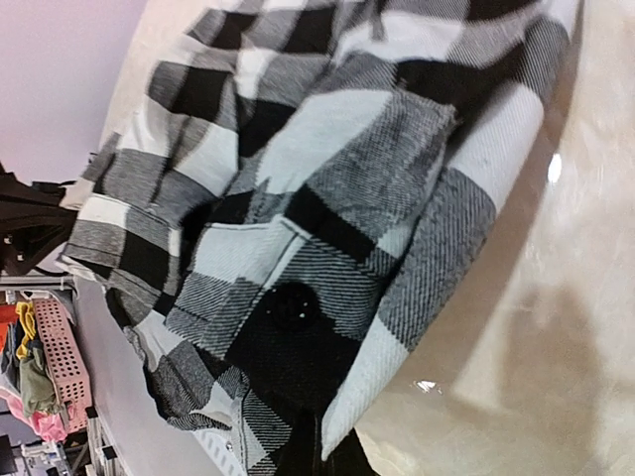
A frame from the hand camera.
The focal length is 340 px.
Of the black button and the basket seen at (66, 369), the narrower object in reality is the black button.
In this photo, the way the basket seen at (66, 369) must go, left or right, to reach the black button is right.
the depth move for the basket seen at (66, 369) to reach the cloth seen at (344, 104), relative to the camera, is closer
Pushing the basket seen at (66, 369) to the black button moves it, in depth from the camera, closer
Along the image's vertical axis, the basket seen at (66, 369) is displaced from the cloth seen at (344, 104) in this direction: down.
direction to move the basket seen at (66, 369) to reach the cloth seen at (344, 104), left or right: right
